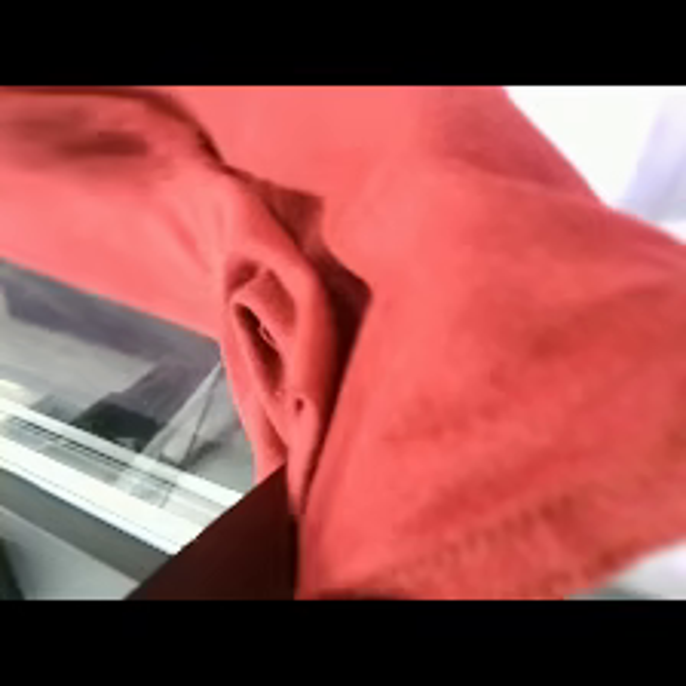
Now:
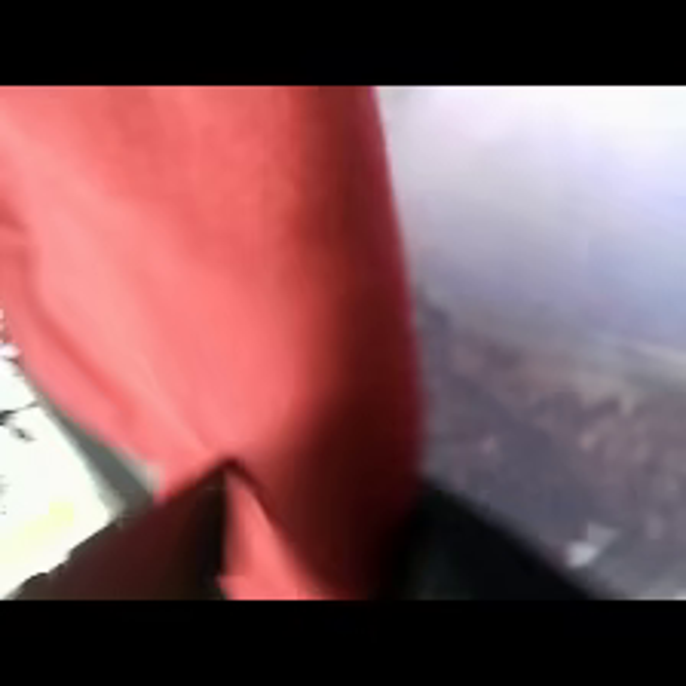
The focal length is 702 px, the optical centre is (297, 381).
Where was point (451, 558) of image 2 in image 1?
on the gripper
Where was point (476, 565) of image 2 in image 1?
on the gripper
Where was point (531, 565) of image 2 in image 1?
on the gripper
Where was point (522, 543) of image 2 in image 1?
on the gripper
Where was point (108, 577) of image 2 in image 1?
on the gripper
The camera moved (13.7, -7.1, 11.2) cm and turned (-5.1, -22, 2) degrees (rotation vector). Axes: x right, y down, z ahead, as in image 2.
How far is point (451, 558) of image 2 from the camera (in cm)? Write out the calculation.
Same point in image 1: it moves with the camera, so can't triangulate
Estimated depth ≈ 11.4 cm
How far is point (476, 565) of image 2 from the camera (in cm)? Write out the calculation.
Same point in image 1: it moves with the camera, so can't triangulate
Estimated depth ≈ 10.9 cm
